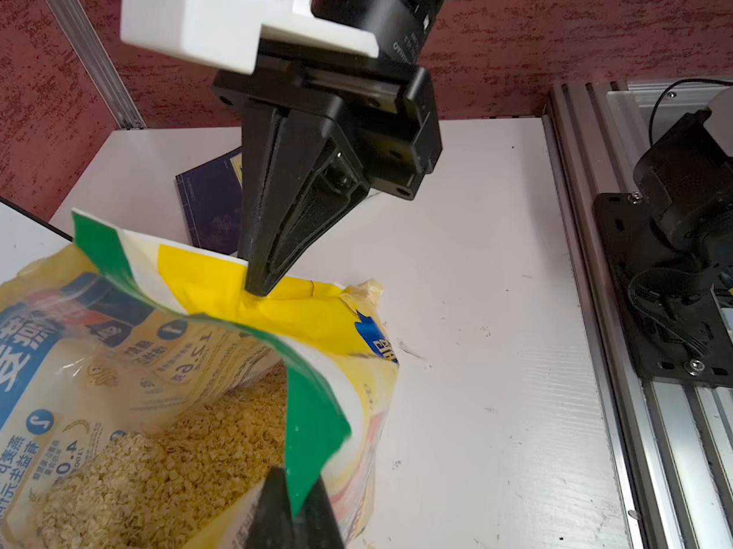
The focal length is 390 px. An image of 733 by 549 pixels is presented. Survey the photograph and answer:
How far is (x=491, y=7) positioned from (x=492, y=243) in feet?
0.99

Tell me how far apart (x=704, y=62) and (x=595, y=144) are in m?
0.19

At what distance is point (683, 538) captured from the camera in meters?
0.33

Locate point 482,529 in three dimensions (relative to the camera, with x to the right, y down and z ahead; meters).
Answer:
(0.083, 0.182, 0.328)

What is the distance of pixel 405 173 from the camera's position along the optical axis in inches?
7.70

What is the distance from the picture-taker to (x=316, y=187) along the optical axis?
0.20 meters

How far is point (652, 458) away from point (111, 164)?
2.476 ft

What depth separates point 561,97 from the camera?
60.9 cm

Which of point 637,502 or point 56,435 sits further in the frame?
point 637,502

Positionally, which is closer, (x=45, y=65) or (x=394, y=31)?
(x=394, y=31)

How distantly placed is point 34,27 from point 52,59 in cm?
4.5

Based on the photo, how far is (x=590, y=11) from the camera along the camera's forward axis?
549 millimetres

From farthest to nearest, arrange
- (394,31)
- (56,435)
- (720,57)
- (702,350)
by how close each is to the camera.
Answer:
(720,57) > (702,350) > (56,435) > (394,31)

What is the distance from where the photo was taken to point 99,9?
1.811 feet

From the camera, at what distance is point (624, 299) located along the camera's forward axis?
421mm

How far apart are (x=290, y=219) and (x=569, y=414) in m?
0.32

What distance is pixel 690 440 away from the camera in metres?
0.36

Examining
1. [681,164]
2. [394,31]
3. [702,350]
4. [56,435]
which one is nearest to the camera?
[394,31]

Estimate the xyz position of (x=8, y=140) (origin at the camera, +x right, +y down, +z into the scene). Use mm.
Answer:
(-509, -180, 470)

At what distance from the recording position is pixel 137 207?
53.4 centimetres

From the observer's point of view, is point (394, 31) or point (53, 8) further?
point (53, 8)

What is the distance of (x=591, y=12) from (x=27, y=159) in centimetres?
80.0

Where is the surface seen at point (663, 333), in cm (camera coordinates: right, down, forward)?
(25.1, 4.7, 40.0)
